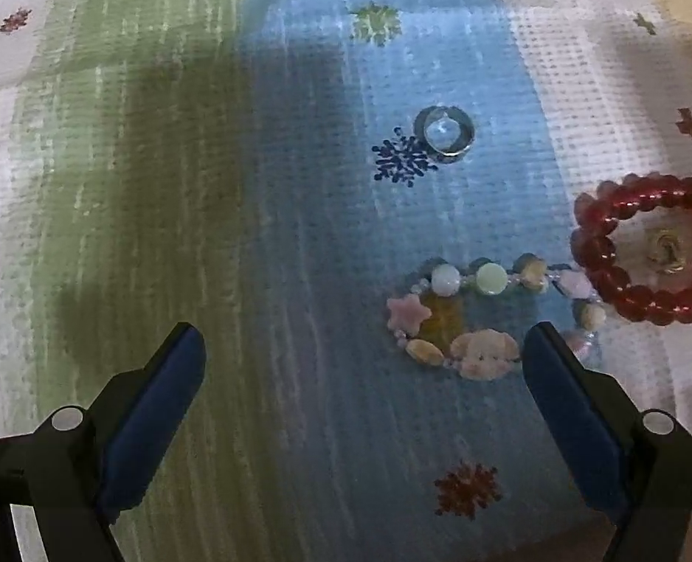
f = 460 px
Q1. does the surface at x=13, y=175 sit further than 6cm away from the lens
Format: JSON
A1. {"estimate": true}

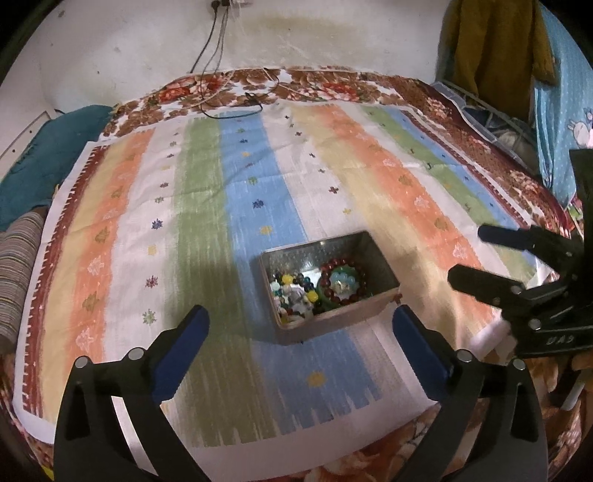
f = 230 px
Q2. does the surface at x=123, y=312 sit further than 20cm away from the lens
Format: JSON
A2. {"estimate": true}

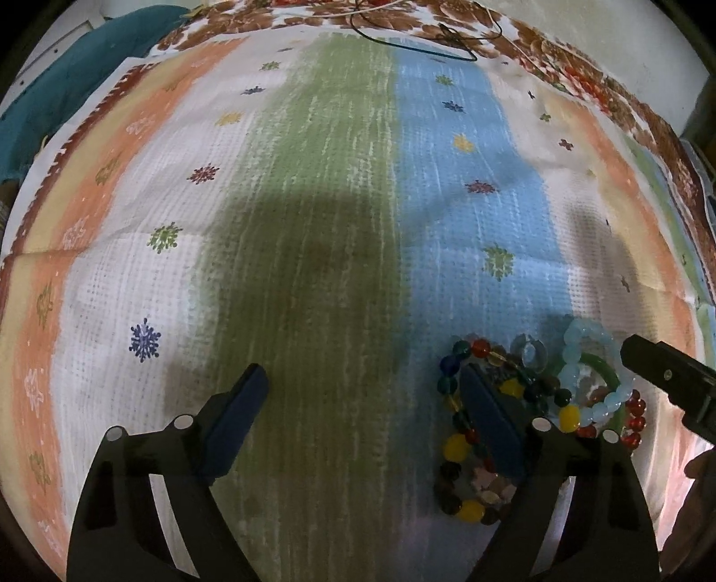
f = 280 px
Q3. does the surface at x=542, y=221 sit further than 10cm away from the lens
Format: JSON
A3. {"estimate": true}

